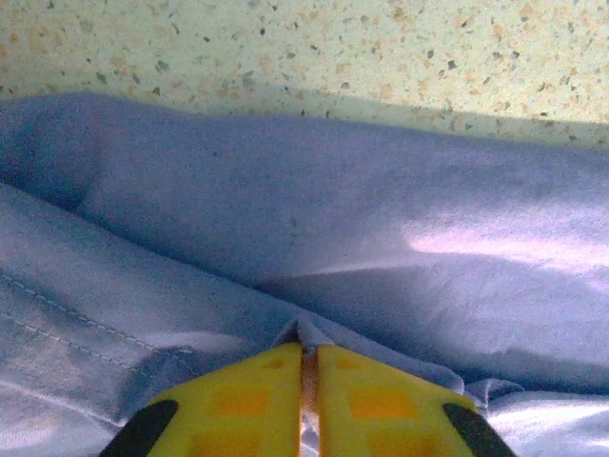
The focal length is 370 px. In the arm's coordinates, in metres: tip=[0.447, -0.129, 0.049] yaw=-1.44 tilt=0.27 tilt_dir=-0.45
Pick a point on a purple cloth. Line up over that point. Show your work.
Purple cloth: at (285, 238)
Spot straight below the gripper: (303, 340)
Gap right in the image ≈ -0.004 m
Gap up in the image ≈ 0.026 m
Image right, in the arm's axes = (cos(yaw), sin(yaw)) = (cos(-1.44), sin(-1.44)) = (0.130, -0.991)
Image up, in the arm's axes = (-sin(yaw), cos(yaw)) = (0.991, 0.130)
Move = gap right × image right + gap up × image up = -0.004 × (0.130, -0.991) + 0.026 × (0.991, 0.130) = (0.025, 0.007) m
New position = tip + move = (0.447, -0.129) + (0.025, 0.007) = (0.472, -0.122) m
Distance to move = √(0.025² + 0.007²) = 0.026 m
Already lined up (within 0.02 m)? 0.026 ≥ 0.02, so no
